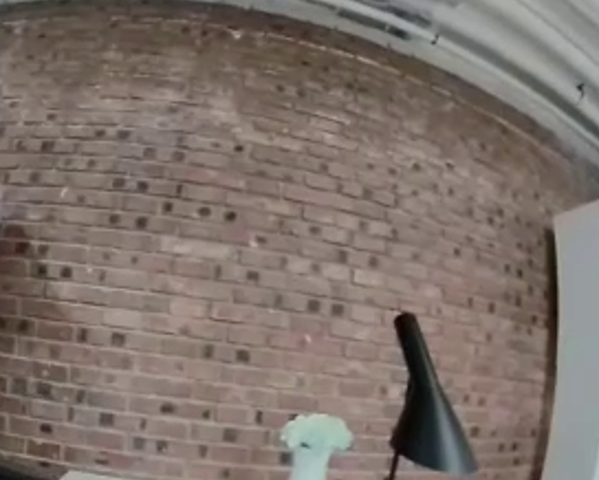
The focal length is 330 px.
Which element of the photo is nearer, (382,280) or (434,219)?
(382,280)

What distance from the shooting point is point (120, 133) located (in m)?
1.013

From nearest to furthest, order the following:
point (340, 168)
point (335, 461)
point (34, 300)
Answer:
point (34, 300) → point (335, 461) → point (340, 168)

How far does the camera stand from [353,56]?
1438 millimetres

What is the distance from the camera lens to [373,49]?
1.499m

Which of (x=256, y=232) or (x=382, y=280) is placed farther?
(x=382, y=280)

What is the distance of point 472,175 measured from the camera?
142.3cm

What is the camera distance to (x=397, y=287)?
113.0cm

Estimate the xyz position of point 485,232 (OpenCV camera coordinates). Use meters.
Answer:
(0.751, -0.057, 1.348)

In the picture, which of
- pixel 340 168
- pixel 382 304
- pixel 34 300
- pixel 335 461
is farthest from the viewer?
pixel 340 168

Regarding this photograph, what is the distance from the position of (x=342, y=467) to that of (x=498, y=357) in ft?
2.470

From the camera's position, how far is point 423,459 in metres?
0.424

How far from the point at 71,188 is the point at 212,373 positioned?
0.723 metres

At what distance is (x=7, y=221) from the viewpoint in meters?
0.813

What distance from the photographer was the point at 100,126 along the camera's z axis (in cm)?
100.1

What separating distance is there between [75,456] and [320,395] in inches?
29.66

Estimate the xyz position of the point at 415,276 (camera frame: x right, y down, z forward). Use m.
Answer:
(0.401, 0.114, 1.167)

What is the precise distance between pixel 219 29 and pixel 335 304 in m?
1.150

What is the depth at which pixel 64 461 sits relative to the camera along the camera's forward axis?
2.093 ft

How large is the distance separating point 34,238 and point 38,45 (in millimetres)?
851

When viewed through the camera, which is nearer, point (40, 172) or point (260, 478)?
point (260, 478)

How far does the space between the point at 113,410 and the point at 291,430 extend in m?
0.542

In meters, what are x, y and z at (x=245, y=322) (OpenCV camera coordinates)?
(-0.152, 0.235, 0.933)
